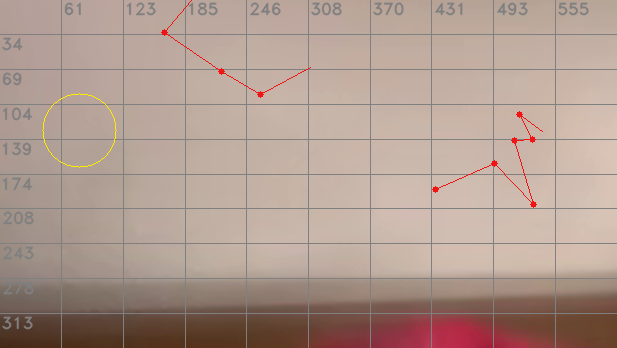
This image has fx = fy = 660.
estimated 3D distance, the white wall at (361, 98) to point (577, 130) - 211mm
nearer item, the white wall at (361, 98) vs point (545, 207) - the white wall at (361, 98)
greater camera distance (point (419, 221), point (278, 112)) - point (419, 221)
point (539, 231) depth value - 672mm
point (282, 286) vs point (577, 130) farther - point (282, 286)
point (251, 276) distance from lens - 657mm
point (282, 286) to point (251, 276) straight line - 34mm
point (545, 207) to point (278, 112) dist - 303mm
